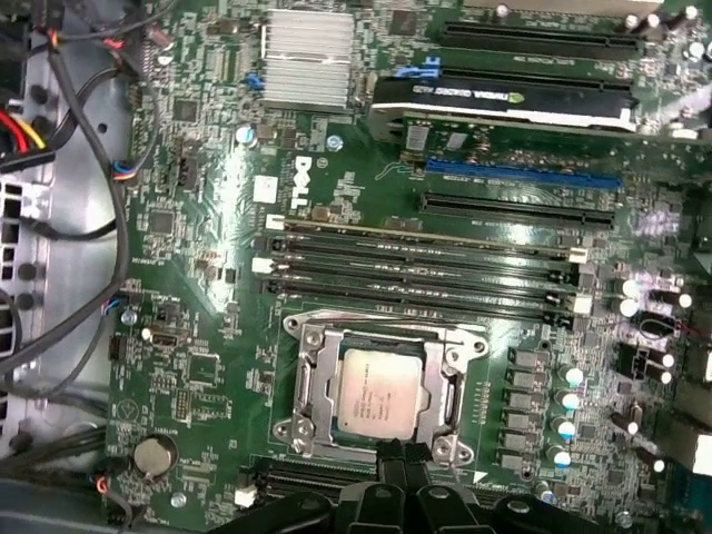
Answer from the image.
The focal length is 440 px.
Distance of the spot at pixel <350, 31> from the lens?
207 millimetres

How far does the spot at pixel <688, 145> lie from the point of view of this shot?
141 millimetres

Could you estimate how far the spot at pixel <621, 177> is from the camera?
194 millimetres

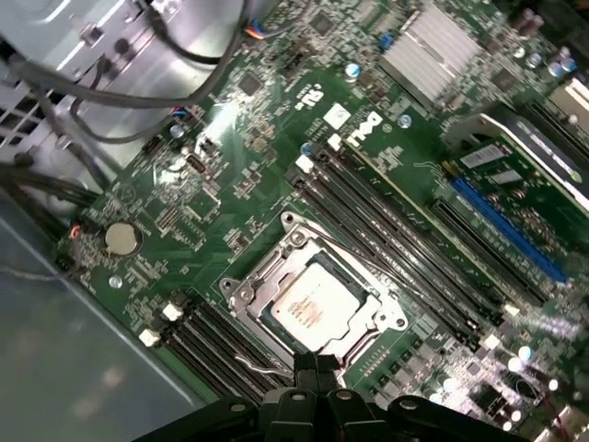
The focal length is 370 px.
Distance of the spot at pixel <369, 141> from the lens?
225 millimetres

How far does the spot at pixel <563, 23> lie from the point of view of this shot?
208 millimetres

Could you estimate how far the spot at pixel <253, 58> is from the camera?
225 millimetres

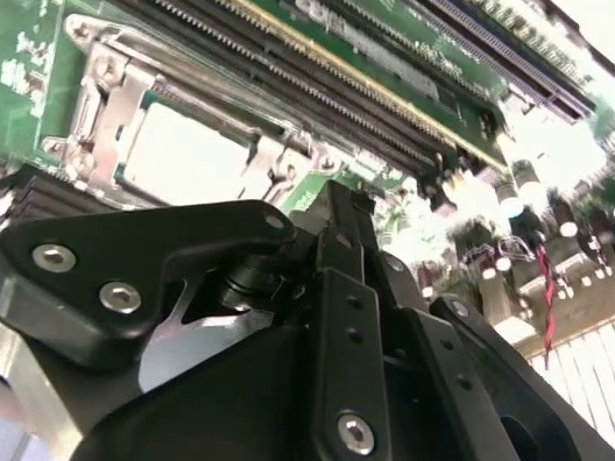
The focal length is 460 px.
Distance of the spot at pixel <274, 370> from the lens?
77 millimetres

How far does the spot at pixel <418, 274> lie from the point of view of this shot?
215 millimetres

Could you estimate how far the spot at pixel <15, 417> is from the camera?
78 millimetres

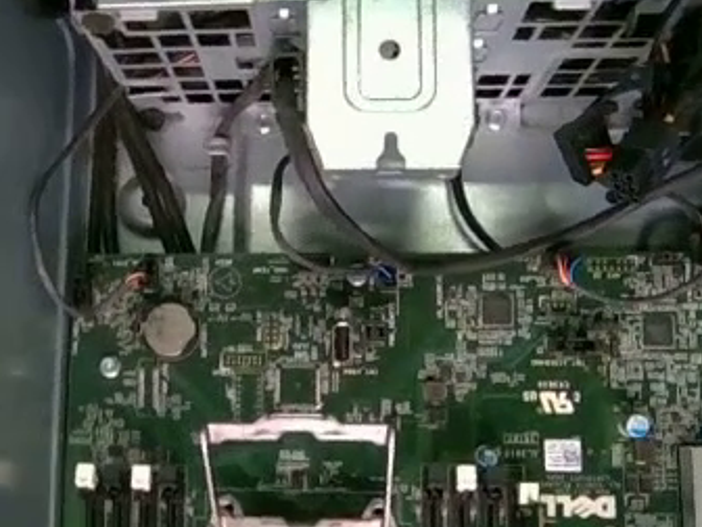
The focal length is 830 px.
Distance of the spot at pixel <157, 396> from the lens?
308 millimetres

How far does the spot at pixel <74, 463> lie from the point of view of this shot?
302 millimetres

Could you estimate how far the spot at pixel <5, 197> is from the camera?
253 millimetres

